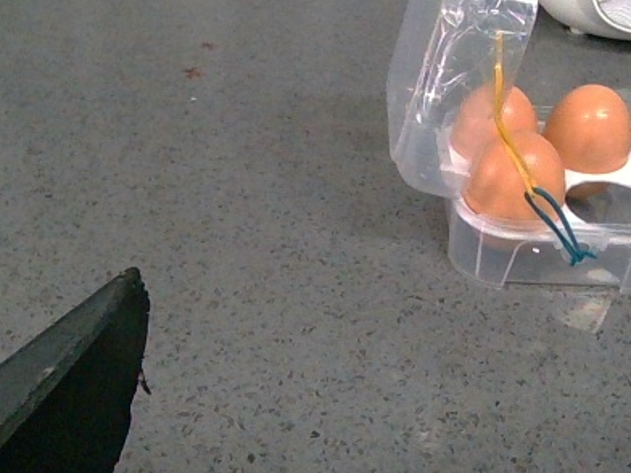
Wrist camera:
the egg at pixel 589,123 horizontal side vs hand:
right
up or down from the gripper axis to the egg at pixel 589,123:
down
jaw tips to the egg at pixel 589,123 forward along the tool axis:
18.2 cm
